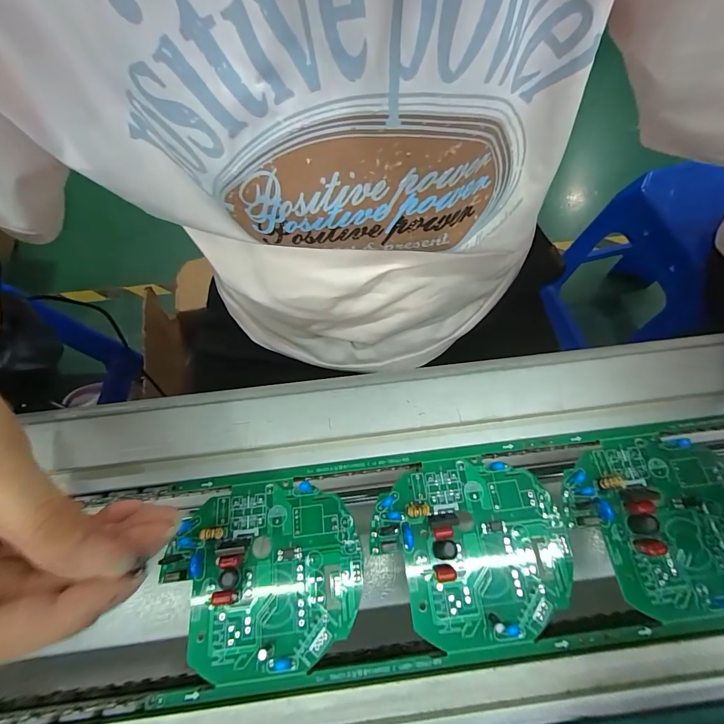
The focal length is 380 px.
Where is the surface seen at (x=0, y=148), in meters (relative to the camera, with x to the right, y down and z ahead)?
(-0.192, -0.113, 0.198)

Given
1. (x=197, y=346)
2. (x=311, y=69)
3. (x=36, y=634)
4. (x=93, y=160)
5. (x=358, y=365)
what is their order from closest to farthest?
(x=36, y=634) < (x=311, y=69) < (x=93, y=160) < (x=358, y=365) < (x=197, y=346)

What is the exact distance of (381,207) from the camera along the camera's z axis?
0.201 metres

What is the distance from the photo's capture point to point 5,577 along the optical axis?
131mm

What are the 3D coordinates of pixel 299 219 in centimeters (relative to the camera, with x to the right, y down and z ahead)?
(-3.6, -8.1, 21.1)

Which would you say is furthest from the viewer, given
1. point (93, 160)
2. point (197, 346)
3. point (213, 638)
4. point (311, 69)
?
point (197, 346)

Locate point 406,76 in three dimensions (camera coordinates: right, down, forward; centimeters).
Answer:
(1.8, -11.7, 15.0)

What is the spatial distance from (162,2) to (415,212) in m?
0.136

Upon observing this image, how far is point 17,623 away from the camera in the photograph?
0.117 metres

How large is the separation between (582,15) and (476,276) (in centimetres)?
17.2

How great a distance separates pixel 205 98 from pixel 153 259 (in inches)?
50.68

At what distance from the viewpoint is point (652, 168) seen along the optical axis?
65.5 cm

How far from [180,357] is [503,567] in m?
0.866

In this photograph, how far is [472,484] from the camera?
0.206 metres

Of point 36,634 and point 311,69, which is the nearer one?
point 36,634

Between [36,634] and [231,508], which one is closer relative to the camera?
[36,634]

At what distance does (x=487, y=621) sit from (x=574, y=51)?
0.258 meters

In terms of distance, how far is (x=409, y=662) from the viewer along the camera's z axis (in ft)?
0.574

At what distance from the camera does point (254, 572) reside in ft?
0.630

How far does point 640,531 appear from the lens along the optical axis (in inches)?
7.45

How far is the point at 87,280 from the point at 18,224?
1.089 metres

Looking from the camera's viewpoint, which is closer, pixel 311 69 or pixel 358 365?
pixel 311 69

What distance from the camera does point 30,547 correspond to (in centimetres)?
12.5
